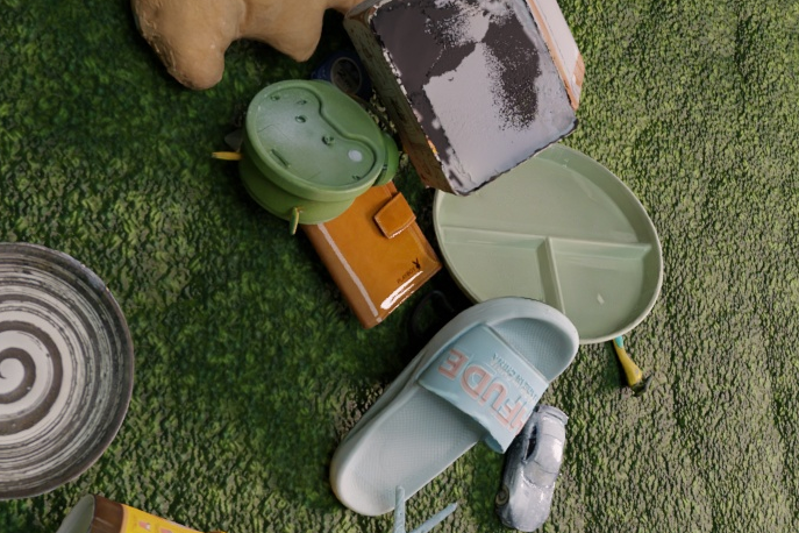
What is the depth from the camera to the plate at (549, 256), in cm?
100.0
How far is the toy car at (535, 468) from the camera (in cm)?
101.5
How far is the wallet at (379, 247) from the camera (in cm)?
92.6
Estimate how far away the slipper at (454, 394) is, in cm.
88.6
